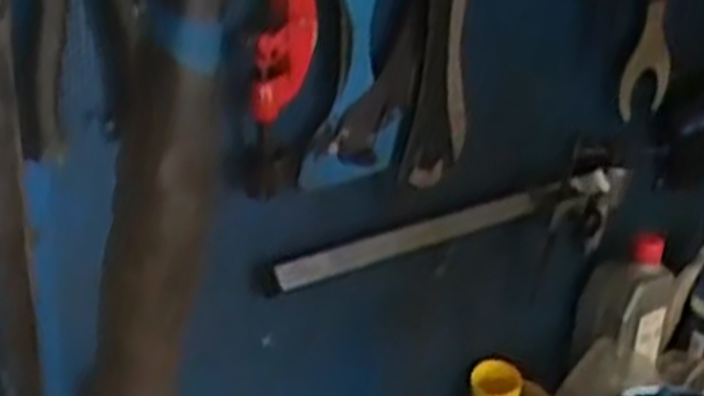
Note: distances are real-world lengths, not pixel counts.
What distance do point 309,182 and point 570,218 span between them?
320 mm

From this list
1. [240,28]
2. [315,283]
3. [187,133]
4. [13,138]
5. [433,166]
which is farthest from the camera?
[433,166]

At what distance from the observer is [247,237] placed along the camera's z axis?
72.9cm

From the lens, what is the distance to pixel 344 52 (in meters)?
0.750

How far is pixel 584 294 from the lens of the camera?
1.091 metres

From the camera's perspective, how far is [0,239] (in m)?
0.595

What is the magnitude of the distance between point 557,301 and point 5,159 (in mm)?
616

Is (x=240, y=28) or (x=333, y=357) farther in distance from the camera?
(x=333, y=357)

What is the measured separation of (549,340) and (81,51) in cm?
61.4

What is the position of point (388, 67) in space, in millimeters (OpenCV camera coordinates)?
(24, -88, 782)

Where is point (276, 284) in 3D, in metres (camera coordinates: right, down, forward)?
(-0.049, 0.056, 0.745)

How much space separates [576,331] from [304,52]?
522 millimetres

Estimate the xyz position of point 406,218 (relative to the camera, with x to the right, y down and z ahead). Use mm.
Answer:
(40, 15, 847)

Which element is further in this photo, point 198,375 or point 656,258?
point 656,258

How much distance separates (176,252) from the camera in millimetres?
414

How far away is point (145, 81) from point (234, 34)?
0.945 ft

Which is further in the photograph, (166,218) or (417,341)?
(417,341)

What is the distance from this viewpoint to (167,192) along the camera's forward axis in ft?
1.311

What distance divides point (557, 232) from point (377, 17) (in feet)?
1.035

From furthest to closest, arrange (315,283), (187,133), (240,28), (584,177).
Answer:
(584,177) → (315,283) → (240,28) → (187,133)

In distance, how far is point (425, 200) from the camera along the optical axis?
86.4 centimetres

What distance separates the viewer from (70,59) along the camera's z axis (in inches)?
24.24

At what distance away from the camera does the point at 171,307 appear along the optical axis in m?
0.429
